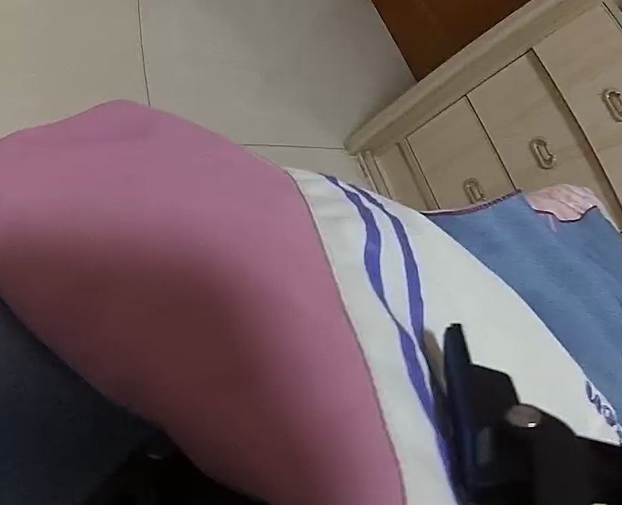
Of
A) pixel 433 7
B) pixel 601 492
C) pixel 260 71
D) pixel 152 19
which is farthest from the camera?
pixel 433 7

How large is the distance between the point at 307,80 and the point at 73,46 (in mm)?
622

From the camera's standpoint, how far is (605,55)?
62.0cm

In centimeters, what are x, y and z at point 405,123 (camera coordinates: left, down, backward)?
(-22.0, -30.9, -96.3)

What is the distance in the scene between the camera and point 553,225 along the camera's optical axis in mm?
315

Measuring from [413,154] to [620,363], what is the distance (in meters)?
0.82

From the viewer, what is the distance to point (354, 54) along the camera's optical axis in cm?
126.5

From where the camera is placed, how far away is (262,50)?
1005 mm

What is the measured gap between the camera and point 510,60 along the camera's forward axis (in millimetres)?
771

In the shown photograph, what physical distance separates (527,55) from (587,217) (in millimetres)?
519

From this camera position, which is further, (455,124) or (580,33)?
(455,124)

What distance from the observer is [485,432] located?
7.3cm

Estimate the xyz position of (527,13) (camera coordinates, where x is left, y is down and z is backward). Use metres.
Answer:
(-0.399, -0.470, -0.647)

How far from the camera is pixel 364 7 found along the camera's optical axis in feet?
4.82

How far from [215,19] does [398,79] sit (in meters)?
0.70

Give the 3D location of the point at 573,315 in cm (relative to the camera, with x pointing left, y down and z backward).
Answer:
(-17.9, 4.7, -25.0)

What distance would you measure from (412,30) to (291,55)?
60.1 centimetres

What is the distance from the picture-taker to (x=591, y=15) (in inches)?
24.43

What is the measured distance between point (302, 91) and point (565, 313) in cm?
93.6

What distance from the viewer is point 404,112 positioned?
36.02 inches

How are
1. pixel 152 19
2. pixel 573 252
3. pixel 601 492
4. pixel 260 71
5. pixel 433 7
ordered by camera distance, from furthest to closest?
1. pixel 433 7
2. pixel 260 71
3. pixel 152 19
4. pixel 573 252
5. pixel 601 492

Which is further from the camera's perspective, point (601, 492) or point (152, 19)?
point (152, 19)

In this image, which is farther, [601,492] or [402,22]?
[402,22]
